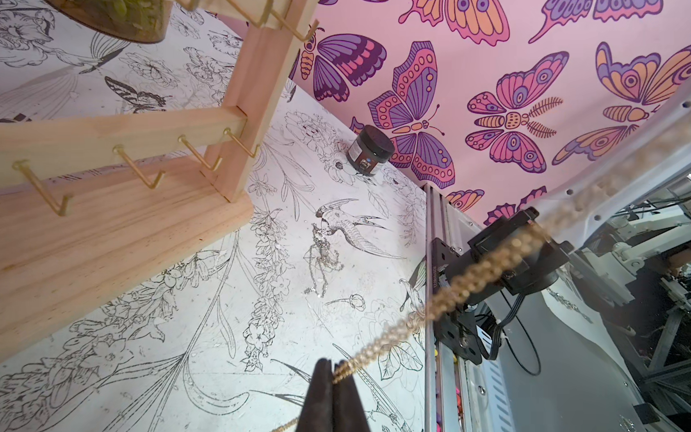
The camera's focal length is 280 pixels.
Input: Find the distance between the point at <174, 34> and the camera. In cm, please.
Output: 43.6
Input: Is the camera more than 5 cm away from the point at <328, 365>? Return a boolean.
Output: true
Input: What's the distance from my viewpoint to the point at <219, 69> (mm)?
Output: 449
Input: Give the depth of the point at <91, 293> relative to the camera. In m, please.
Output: 0.162
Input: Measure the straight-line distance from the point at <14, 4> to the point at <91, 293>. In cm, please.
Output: 34.7
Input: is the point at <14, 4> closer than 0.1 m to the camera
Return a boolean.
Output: false
